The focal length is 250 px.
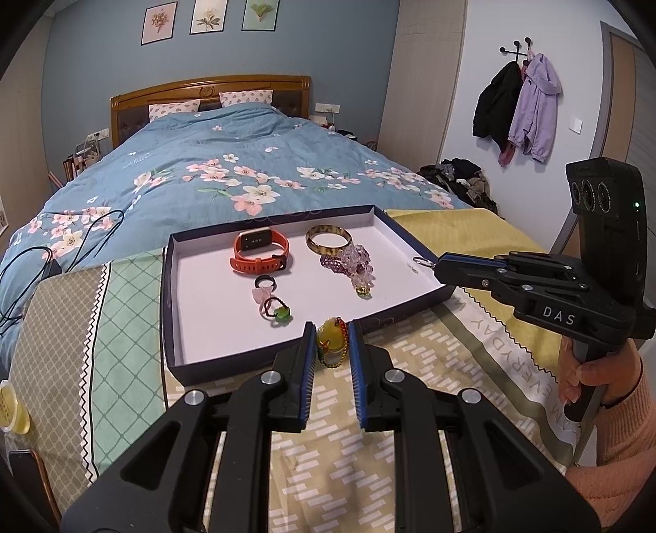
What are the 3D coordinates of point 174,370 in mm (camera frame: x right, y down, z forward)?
(-112, 76, 144)

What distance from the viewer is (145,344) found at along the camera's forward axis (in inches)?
7.03

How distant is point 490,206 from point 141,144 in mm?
2267

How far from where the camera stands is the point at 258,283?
10.38 inches

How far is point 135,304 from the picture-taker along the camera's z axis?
210mm

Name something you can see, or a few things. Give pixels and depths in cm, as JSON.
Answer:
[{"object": "yellow pendant", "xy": [330, 334], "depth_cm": 12.3}]

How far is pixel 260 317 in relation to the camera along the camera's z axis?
23.0 cm

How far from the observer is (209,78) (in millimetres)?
1498

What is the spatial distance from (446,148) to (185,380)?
7.272ft

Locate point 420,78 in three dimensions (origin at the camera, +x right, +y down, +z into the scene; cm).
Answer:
(82.8, -170.9, 175.6)

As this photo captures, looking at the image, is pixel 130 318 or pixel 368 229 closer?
pixel 130 318

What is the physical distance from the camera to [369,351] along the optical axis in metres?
0.097

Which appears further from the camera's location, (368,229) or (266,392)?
(368,229)

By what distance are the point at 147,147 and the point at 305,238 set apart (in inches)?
52.88

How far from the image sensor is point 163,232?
0.410m

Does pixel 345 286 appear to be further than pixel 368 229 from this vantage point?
No

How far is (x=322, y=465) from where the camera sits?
132 mm

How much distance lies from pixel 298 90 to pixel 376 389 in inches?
93.91
